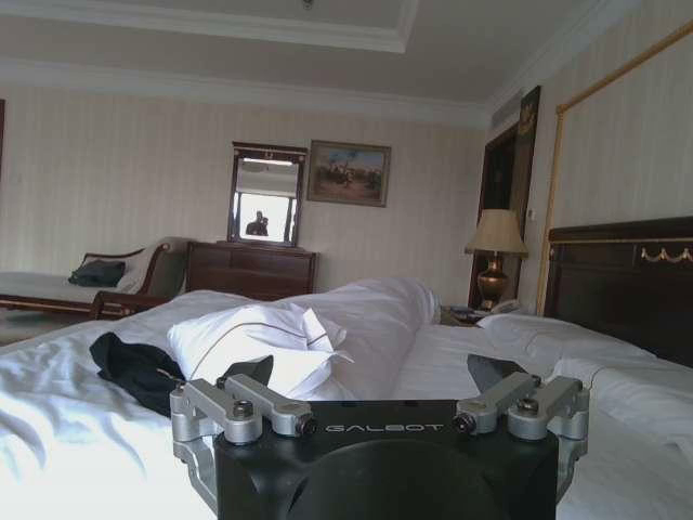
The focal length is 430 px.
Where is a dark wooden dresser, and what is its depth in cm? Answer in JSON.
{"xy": [267, 273], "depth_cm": 384.7}
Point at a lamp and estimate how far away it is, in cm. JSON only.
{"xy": [496, 235], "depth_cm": 291.9}
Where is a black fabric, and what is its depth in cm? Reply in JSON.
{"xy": [100, 273], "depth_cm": 375.1}
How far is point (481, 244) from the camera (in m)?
2.963
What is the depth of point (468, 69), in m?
3.490
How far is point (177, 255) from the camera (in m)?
3.799
